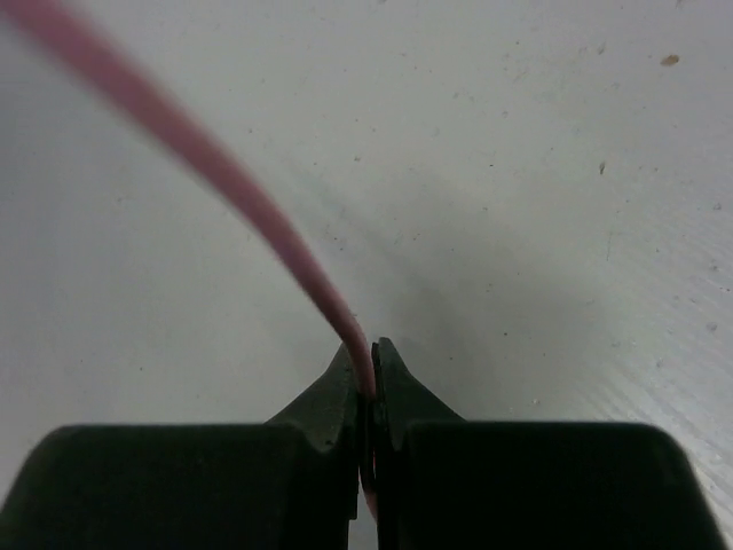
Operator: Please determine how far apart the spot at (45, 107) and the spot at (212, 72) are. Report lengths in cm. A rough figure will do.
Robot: About 14 cm.
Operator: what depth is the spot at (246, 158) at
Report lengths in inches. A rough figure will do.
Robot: About 9 in.
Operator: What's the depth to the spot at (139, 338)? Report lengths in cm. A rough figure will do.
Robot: About 23 cm.
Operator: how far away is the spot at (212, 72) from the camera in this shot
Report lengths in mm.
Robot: About 248 mm.
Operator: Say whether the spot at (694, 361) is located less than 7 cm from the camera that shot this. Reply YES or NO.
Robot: NO.
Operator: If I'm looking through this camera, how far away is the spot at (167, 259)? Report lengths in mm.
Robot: About 232 mm.
